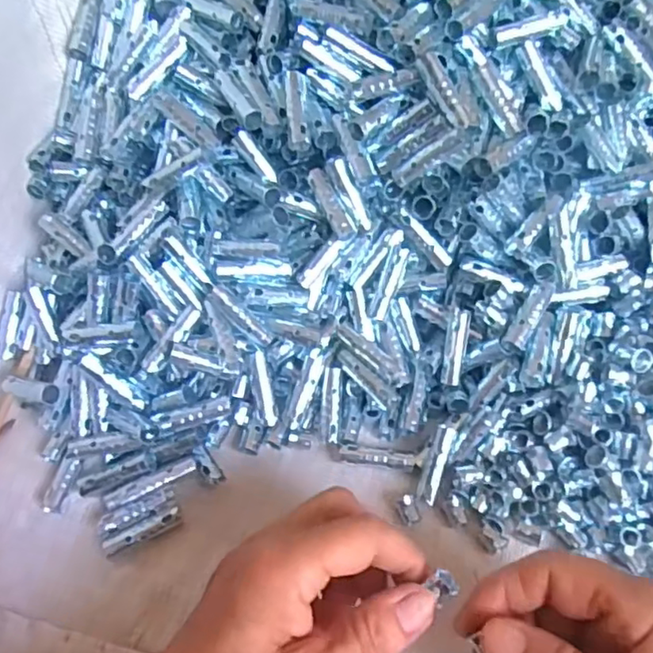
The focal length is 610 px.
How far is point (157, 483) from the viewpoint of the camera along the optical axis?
29.9 centimetres

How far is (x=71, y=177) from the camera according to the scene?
33.9 cm

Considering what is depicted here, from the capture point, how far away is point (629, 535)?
0.935 feet

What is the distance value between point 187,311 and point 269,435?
7.7cm

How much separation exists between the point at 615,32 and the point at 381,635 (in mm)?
318

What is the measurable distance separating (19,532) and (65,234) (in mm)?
156

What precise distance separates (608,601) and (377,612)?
0.262 ft

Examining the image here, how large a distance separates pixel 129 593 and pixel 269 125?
0.24m

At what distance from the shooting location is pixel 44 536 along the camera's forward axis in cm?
30.1

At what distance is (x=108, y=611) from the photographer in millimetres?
281

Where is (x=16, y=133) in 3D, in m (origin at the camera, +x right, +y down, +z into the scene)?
(-0.164, -0.102, 0.320)

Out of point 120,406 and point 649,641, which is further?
point 120,406

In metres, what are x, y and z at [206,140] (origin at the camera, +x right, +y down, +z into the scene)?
(-0.062, -0.096, 0.314)

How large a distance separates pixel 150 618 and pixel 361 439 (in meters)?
0.13

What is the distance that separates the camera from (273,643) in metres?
0.20

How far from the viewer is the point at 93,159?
12.81 inches

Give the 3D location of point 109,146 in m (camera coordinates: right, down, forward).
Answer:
(-0.115, -0.095, 0.321)

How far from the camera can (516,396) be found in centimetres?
30.8

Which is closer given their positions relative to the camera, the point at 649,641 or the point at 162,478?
the point at 649,641

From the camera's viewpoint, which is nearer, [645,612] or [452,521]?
[645,612]

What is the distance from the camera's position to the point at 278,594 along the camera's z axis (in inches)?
8.22
